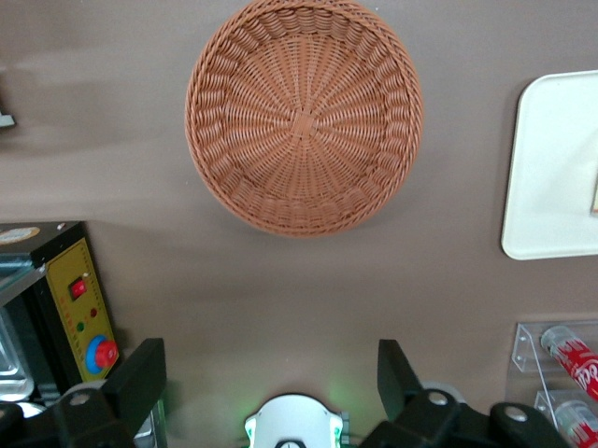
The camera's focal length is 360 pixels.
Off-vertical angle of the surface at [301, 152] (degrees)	89 deg
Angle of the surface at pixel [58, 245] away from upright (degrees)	1 deg
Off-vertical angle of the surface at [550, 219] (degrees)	90 deg
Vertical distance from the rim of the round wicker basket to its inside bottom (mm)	47 millimetres
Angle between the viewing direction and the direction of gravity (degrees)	21 deg
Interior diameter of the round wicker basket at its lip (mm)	274 millimetres
